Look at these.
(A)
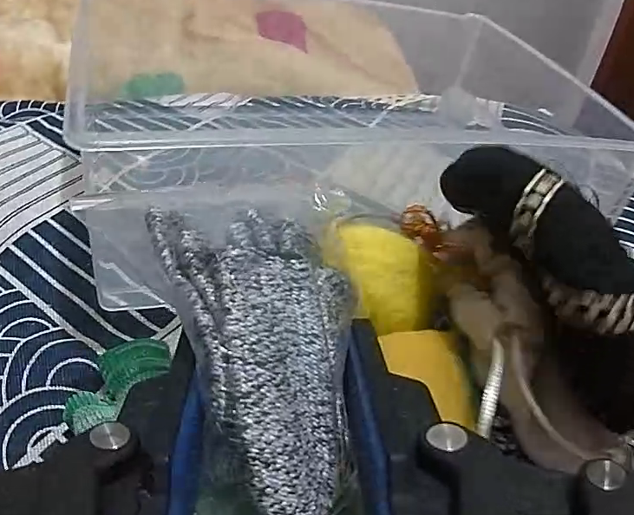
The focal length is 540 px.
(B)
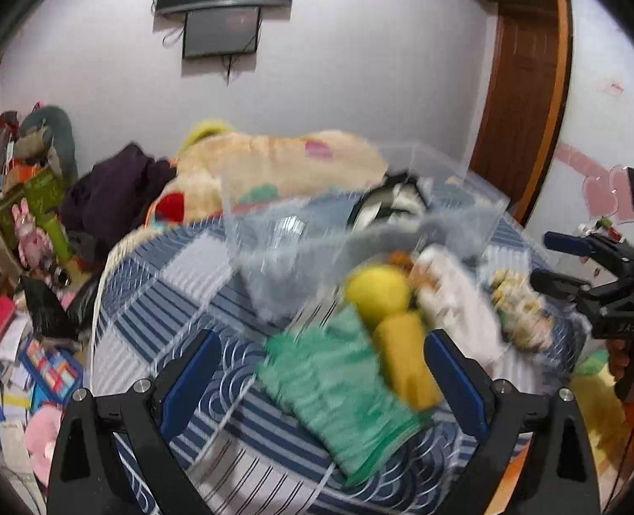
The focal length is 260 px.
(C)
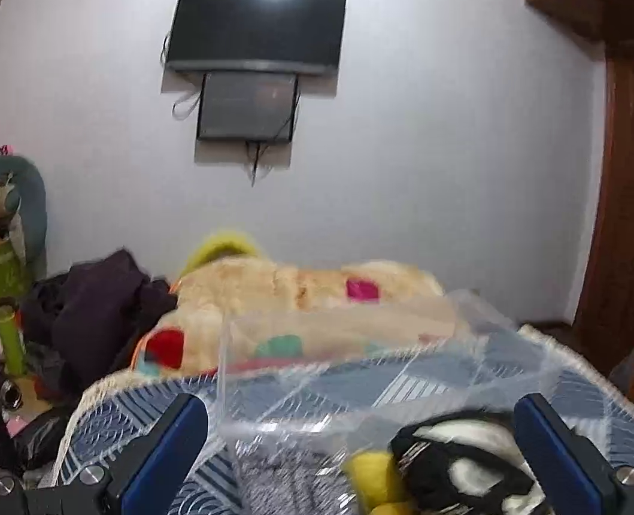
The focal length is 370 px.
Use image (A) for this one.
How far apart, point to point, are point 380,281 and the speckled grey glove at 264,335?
Roughly 60 mm

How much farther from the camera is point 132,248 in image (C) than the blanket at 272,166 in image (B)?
1251 mm

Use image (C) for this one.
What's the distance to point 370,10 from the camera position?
Roughly 1456 mm

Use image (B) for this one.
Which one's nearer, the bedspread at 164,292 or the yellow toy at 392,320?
The yellow toy

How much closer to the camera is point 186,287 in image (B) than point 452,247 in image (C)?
1606 mm

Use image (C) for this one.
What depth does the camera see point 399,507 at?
Roughly 170 mm

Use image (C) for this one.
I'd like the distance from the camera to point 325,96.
Roughly 1533 mm

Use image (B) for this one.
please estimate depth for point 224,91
Roughly 1154 mm

